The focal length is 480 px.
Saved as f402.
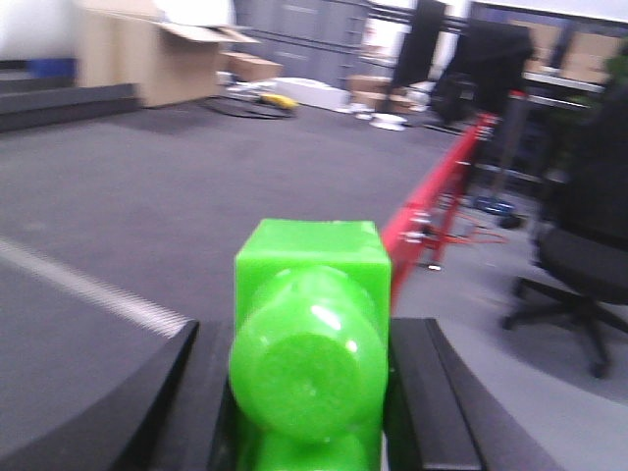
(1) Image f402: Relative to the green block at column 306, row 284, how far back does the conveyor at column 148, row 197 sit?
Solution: about 83.8 cm
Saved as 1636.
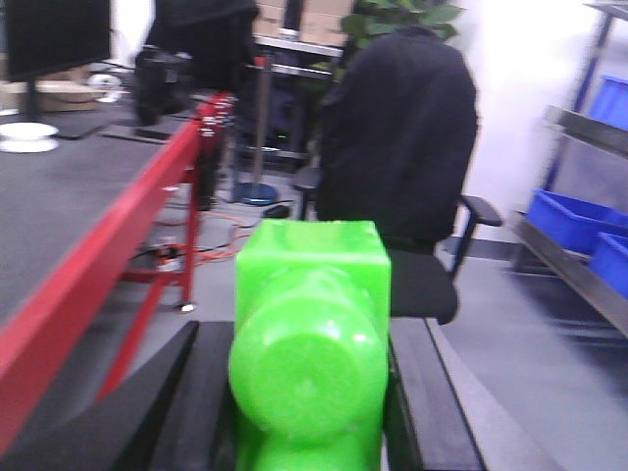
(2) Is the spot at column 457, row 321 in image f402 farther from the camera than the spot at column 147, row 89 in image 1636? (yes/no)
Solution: yes
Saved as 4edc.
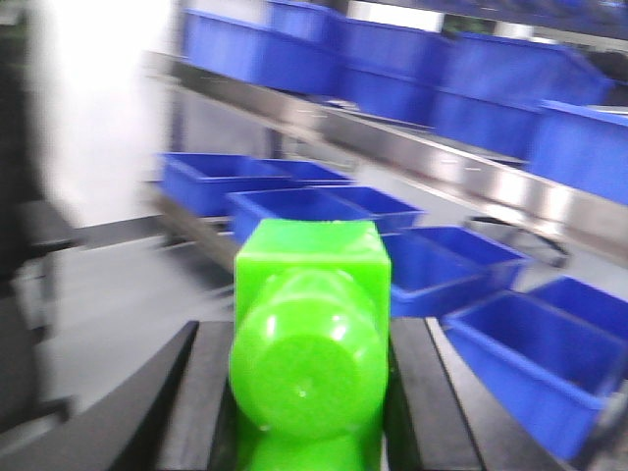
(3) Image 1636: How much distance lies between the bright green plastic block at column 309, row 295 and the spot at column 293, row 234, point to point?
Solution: about 2.7 cm
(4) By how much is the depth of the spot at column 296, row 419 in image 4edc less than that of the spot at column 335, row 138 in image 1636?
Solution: 163.9 cm
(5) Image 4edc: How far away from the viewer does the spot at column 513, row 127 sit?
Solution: about 145.8 cm
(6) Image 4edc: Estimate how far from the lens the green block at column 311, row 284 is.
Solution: about 9.1 cm
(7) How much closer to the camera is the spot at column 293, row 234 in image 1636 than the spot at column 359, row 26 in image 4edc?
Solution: 163.2 cm
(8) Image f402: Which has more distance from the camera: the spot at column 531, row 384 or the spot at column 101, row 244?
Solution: the spot at column 531, row 384
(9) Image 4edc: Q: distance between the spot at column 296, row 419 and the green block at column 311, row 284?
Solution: about 2.4 cm
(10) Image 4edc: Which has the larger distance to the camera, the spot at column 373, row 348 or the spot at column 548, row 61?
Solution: the spot at column 548, row 61
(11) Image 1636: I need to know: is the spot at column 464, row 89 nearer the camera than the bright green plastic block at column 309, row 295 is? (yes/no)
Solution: no
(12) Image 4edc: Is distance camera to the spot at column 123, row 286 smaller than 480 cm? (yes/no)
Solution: yes
